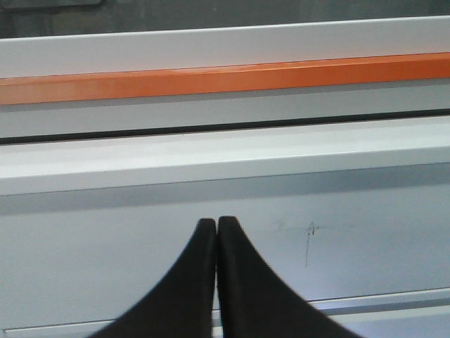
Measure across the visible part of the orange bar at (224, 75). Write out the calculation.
Real size: about 2.4 cm
Opposite edges: (224, 66), (225, 90)
Apparent size = sqrt((225 - 224)^2 + (90 - 66)^2) = 24 px
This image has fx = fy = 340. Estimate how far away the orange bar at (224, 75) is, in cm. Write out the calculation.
Depth = focal length * real size / apparent size = 340 * 2.4 / 24 = 34.0 cm
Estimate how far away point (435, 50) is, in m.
0.361
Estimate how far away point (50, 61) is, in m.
0.335
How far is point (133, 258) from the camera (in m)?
0.378
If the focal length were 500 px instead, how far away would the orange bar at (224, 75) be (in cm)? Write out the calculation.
Depth = focal length * real size / apparent size = 500 * 2.4 / 24 = 50.0 cm
